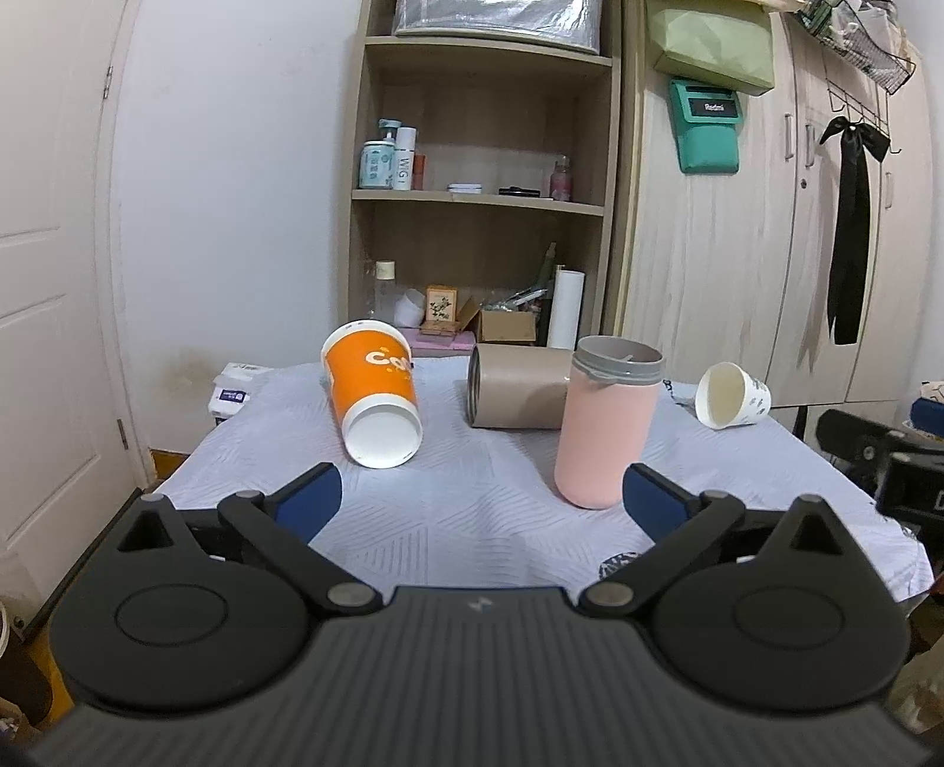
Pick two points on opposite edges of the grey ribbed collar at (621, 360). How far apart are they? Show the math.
Physical span ≈ 5.9 cm
Endpoints: (572, 356), (664, 364)
Span in pixels = sqrt((664 - 572)^2 + (364 - 356)^2) = 92 px
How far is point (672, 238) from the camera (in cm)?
71.7
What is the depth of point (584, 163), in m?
0.865
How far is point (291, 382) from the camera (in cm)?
45.2
